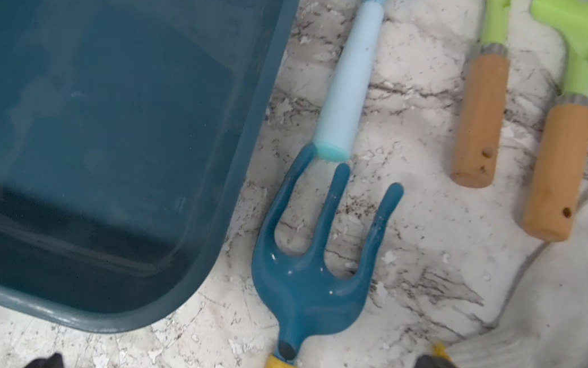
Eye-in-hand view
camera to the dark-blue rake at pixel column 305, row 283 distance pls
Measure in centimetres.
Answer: 22.6
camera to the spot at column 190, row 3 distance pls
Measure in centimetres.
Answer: 24.9
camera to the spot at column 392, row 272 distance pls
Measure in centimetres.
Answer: 24.9
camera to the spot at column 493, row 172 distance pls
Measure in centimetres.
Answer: 24.7
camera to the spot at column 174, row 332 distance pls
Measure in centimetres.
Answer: 22.0
